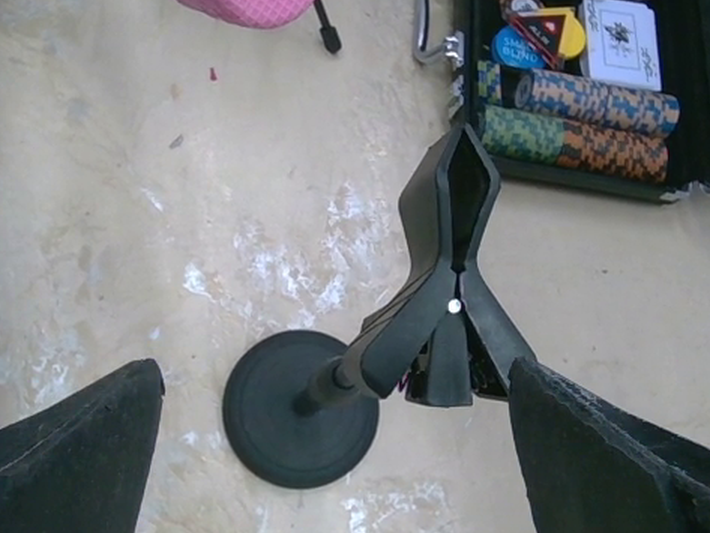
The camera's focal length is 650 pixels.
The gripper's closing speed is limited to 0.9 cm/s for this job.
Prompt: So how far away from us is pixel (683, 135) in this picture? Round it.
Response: Pixel (683, 135) has a depth from the camera of 22 inches.

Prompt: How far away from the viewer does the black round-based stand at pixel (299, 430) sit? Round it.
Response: In this image, the depth of the black round-based stand at pixel (299, 430) is roughly 17 inches.

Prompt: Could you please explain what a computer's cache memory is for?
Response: Cache memory keeps frequently used data close to the processor so it can be reached more quickly.

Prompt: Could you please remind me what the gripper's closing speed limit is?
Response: The gripper's closing speed limit is 0.9 cm/s.

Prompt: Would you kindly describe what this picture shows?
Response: A gripper's two dark jaws reach over a worn, pale floor towards a black stand with a round base, with an open case of poker chips and cards nearby.

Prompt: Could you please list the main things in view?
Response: Black stand, open case, poker chips, playing cards, pink fabric object, gripper jaws.

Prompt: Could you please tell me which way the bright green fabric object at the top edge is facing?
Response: That fabric object is pink, not green.

